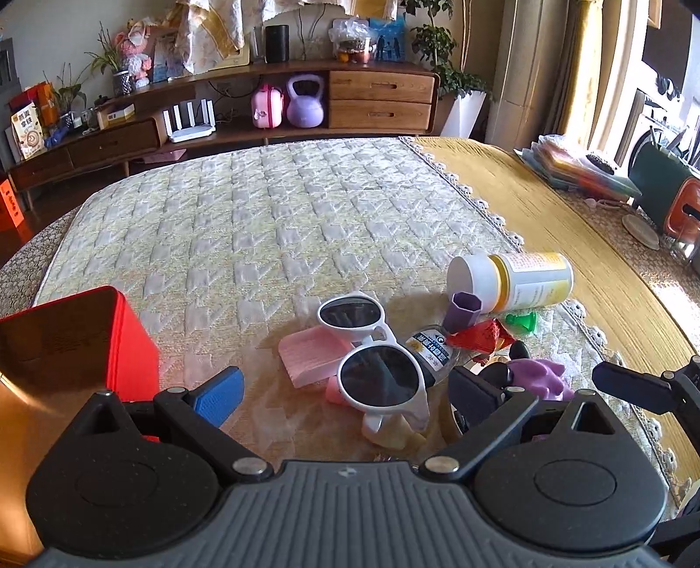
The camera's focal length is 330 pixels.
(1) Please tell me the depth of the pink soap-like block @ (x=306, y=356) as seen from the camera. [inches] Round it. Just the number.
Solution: 8
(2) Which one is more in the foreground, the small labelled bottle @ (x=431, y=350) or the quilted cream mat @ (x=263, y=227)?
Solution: small labelled bottle
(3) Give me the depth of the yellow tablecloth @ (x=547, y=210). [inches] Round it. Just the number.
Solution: 15
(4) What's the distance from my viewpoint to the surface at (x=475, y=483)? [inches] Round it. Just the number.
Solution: 2
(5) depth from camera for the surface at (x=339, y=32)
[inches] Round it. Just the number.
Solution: 46
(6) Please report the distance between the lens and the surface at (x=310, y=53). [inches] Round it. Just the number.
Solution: 55
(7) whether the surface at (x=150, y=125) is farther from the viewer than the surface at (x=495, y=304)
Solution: Yep
